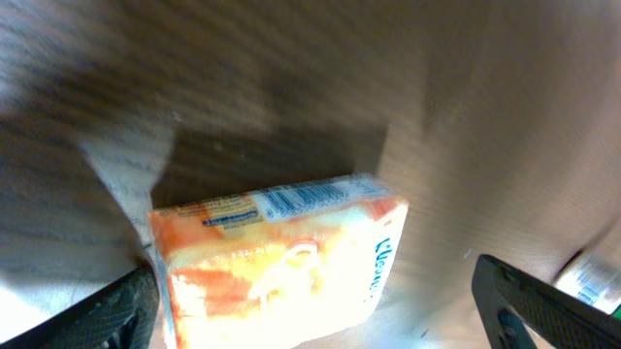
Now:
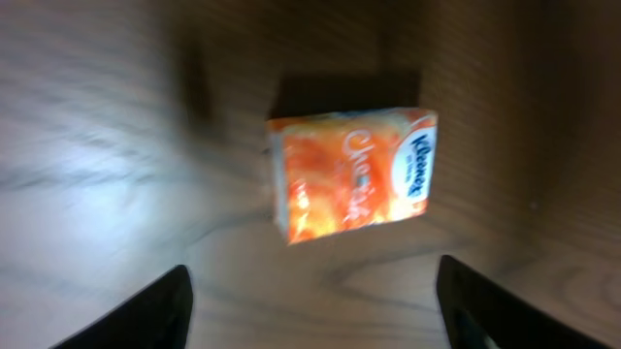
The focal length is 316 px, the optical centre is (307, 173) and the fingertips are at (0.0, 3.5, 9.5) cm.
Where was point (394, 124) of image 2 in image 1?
[352, 227]
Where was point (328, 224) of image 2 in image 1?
out of view
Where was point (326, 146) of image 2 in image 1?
[248, 276]
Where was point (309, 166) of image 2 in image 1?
[218, 310]
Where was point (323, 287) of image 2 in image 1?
out of view
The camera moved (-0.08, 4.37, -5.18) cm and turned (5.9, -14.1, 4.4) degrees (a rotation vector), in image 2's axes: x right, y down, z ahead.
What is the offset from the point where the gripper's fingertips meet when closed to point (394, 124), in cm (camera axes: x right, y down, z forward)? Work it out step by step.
Match in image 1: (352, 227)
Lens distortion: small
With the camera's turn undone = (352, 227) rotated by (-5.9, 14.1, -4.4) degrees = (444, 259)
Disparity in y = 259 − 124 = 135 px
Pixels from centre = 259 − 173 = 86 px
Depth = (focal length × move down − pixels from centre × move ahead) ÷ disparity = (316 × 4.37 − 86 × (-5.18)) ÷ 135 = (1380.92 − (-445.48)) ÷ 135 = 1826.4 ÷ 135 = 13.5 cm
Right of the camera = (x − centre x) × depth ÷ focal length = (394 − 307) × 13.5 ÷ 316 = 3.7 cm
Down from the camera = (y − centre y) × depth ÷ focal length = (124 − 173) × 13.5 ÷ 316 = -2.1 cm
From the fingertips = (right, down, depth) − fingertips = (3.7, -2.1, 13.5) − (0.0, 3.5, 9.5) = (3.7, -5.6, 4.0) cm
Between the fingers? no
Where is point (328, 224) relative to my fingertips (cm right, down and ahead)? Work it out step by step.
Match in image 1: out of view, so can't triangulate
Depth ≈ 13.6 cm
Right of the camera = (x − centre x) × depth ÷ focal length = (328 − 307) × 13.6 ÷ 316 = 0.9 cm
Down from the camera = (y − centre y) × depth ÷ focal length = (224 − 173) × 13.6 ÷ 316 = 2.2 cm
From the fingertips = (right, down, depth) − fingertips = (0.9, 2.2, 13.6) − (0.0, 3.5, 9.5) = (0.9, -1.3, 4.1) cm
Between the fingers? no
